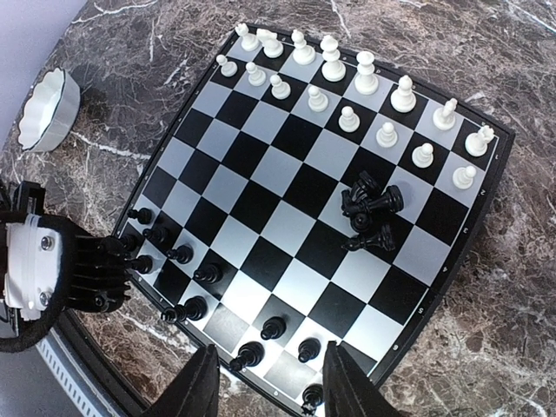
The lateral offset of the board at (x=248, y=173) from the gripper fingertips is 0.019 m to the left.
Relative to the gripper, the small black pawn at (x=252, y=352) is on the left.
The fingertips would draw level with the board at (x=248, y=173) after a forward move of 0.165 m.
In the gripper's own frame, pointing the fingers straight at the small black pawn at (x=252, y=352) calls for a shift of 0.014 m to the left and 0.098 m down.
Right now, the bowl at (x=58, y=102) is 0.416 m from the gripper tips.
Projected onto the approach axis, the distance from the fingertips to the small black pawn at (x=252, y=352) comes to 0.077 m.
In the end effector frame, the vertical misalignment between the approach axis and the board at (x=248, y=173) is 0.011 m up.
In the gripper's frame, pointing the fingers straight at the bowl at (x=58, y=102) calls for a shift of 0.290 m to the left and 0.082 m up.
